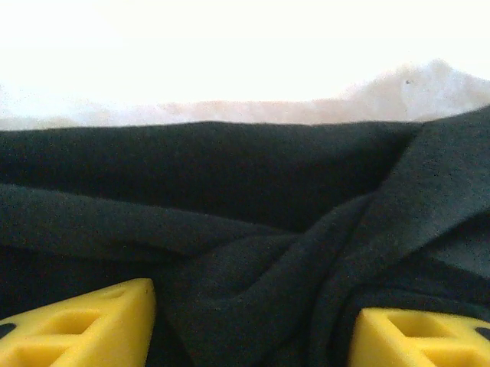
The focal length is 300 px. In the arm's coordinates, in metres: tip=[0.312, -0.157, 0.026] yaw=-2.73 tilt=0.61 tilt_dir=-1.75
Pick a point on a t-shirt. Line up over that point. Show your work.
T-shirt: pixel (230, 192)
Where the gripper would land: (242, 295)
Offset right in the image ≈ -0.004 m
Offset up in the image ≈ 0.032 m
Image right, in the arm's axes = (cos(yaw), sin(yaw)) = (cos(-2.73), sin(-2.73)) = (-0.916, -0.400)
Image up, in the arm's axes = (-sin(yaw), cos(yaw)) = (0.400, -0.916)
Move = offset right * image right + offset up * image up = -0.004 * (-0.916, -0.400) + 0.032 * (0.400, -0.916) = (0.016, -0.028) m
New position = tip + move = (0.312, -0.157) + (0.016, -0.028) = (0.328, -0.185) m
Distance to move = sqrt(0.016^2 + (-0.028)^2) = 0.032 m
Already lined up (within 0.02 m)? 0.032 >= 0.02, so no
